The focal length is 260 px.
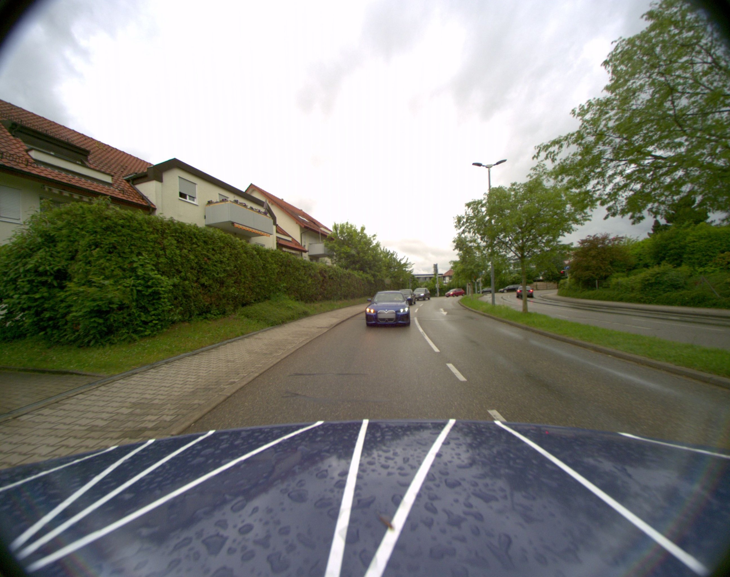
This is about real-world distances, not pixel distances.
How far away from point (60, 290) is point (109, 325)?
178cm

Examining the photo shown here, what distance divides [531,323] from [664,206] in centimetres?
568

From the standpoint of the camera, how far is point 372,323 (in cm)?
1092

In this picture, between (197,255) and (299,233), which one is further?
(299,233)

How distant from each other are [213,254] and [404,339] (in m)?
7.15

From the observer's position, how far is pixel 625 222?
5.66 meters

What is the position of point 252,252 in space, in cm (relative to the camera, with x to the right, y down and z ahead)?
(-513, -174, 1153)

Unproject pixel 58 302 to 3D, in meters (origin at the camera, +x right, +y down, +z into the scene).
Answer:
(-6.89, 0.25, 5.73)

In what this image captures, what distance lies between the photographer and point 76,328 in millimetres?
5769

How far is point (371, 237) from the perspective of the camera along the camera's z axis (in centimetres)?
2944

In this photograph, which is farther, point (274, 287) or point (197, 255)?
point (274, 287)

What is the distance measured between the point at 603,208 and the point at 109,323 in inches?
425

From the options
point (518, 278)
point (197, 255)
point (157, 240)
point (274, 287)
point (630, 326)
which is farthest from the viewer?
point (518, 278)

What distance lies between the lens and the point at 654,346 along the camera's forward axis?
231 inches

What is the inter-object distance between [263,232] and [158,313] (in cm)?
1298

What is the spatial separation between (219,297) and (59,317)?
3.69 meters

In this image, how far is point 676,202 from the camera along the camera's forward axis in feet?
16.1

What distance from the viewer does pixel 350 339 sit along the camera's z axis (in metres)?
8.65

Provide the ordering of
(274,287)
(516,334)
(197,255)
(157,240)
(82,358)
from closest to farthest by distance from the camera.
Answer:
(82,358) < (157,240) < (197,255) < (516,334) < (274,287)

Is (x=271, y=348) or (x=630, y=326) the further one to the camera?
(x=630, y=326)

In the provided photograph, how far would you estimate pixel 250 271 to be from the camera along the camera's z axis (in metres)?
10.9

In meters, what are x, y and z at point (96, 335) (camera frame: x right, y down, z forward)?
(-5.80, 0.94, 5.51)

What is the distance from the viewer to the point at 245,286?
10582mm
